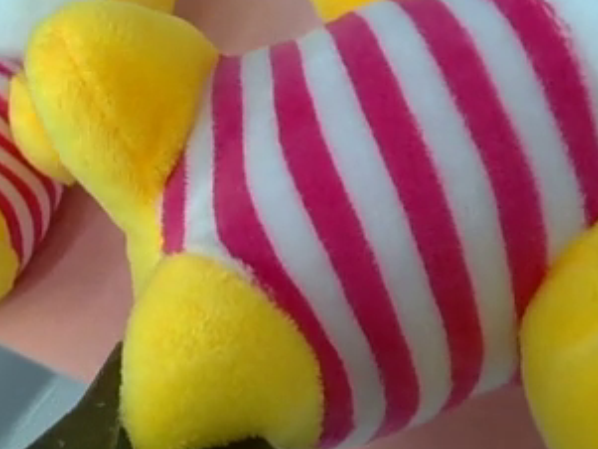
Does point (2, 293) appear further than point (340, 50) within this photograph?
Yes

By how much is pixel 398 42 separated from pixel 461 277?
1.36 inches

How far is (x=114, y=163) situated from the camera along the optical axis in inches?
4.52

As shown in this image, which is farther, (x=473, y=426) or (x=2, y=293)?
(x=2, y=293)

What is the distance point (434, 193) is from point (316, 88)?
0.073 feet

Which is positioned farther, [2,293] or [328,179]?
[2,293]

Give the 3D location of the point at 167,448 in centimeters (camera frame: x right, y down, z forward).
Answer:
(-1.5, 2.6, 9.0)

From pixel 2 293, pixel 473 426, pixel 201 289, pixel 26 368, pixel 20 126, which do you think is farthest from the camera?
pixel 26 368

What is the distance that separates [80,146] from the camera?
115mm

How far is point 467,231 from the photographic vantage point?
11.1 cm

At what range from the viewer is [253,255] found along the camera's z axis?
0.344 feet

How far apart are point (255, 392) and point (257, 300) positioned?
0.039 ft

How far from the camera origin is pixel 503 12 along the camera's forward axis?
118 millimetres

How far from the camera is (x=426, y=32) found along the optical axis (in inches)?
4.57

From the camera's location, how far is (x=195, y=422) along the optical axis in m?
0.094

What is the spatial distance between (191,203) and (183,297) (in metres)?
0.016

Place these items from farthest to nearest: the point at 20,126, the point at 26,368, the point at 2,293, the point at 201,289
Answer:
1. the point at 26,368
2. the point at 2,293
3. the point at 20,126
4. the point at 201,289

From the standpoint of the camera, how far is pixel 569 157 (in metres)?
0.115

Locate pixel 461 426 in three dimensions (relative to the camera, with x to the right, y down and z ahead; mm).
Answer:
(36, 45, 179)

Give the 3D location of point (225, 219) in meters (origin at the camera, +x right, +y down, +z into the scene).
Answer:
(-0.010, -0.001, 0.107)

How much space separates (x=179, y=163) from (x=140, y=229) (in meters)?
0.012

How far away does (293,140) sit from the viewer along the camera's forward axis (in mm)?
110
